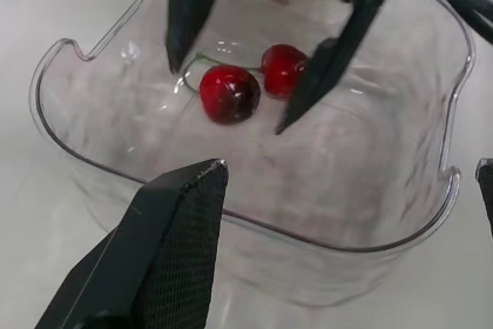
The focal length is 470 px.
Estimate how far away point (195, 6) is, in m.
0.21
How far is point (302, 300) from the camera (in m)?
0.21
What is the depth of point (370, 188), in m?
0.24
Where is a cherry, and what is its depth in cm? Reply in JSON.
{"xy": [282, 64], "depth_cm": 25.4}
